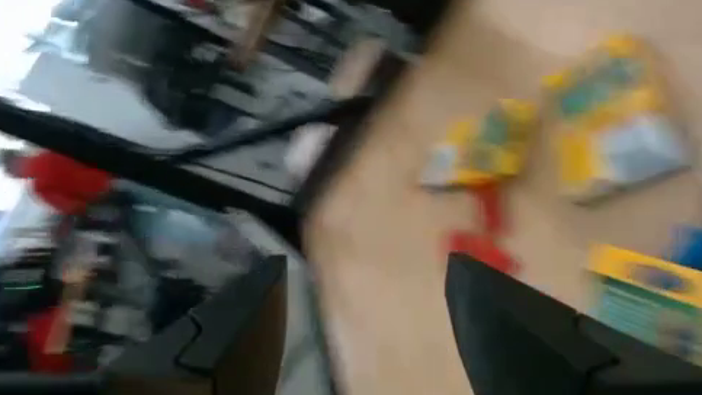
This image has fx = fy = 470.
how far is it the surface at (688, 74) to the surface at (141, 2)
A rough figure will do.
1.93 metres
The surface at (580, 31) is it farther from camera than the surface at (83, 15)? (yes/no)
no
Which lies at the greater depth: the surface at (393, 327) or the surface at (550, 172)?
the surface at (393, 327)
